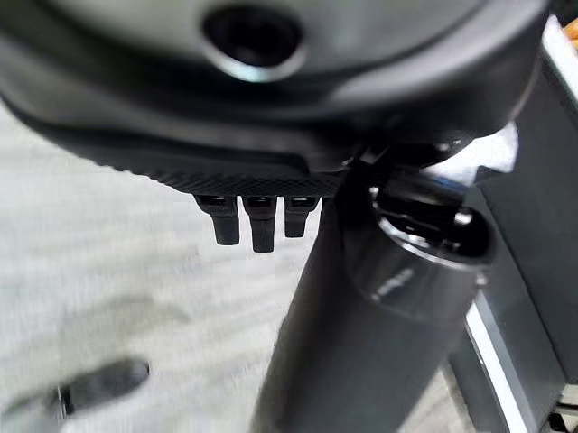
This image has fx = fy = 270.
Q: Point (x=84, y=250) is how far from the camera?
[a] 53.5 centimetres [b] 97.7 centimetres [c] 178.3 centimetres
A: a
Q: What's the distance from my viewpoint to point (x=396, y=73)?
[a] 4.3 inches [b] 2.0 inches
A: b
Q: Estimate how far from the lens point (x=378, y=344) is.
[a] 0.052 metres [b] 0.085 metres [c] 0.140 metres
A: b
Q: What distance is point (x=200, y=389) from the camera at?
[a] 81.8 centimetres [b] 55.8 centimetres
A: b
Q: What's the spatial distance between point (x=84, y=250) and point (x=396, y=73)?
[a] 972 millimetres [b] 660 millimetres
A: b
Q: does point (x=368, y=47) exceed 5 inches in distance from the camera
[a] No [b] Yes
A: a
